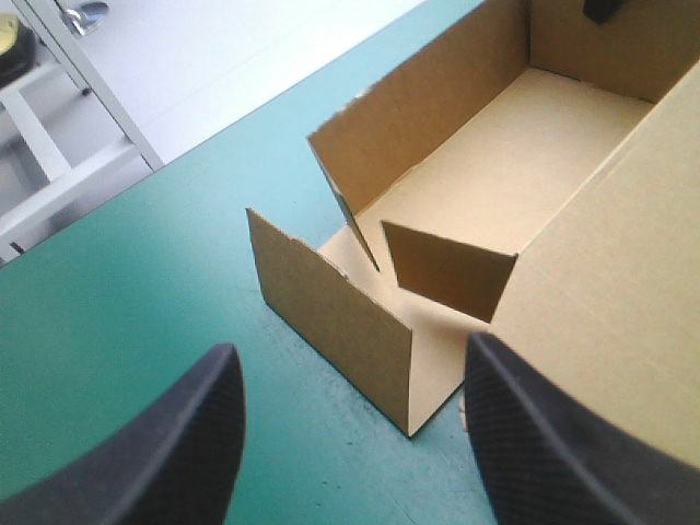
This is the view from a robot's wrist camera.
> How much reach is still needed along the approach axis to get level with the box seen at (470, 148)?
423 mm
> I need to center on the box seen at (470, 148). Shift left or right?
right
